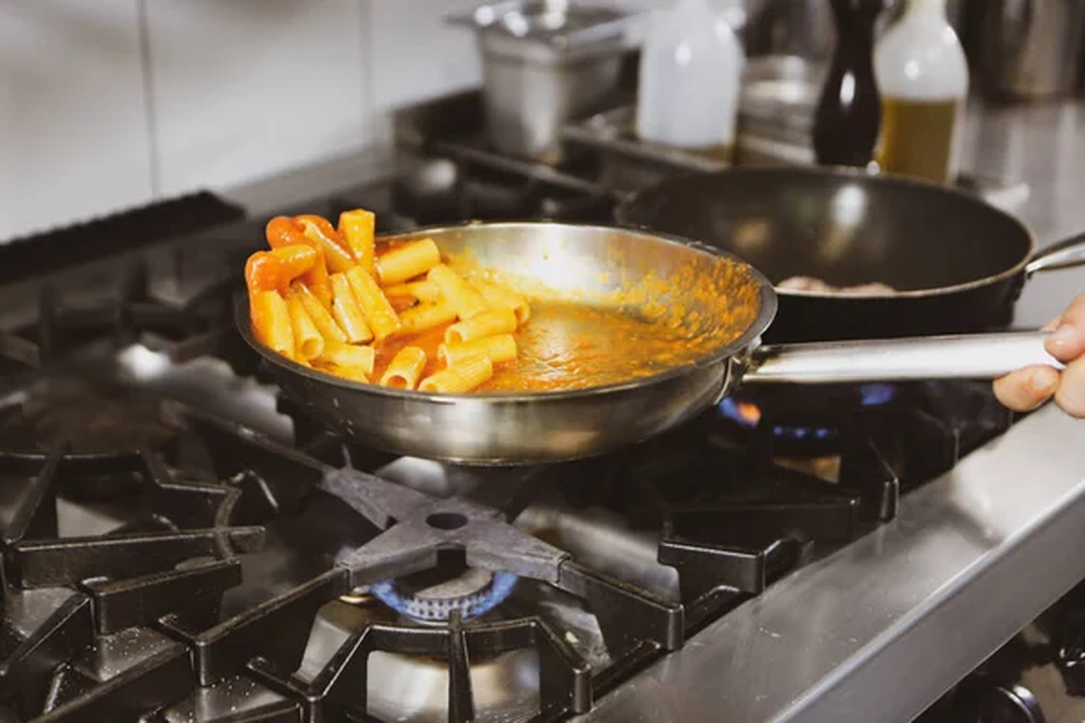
the burner cap at (445, 593) end-to-end length (mm):
73
the frying pan handle at (899, 360) distance to camera (mm):
1162
the frying pan at (619, 403) distance from lens (mm):
1111
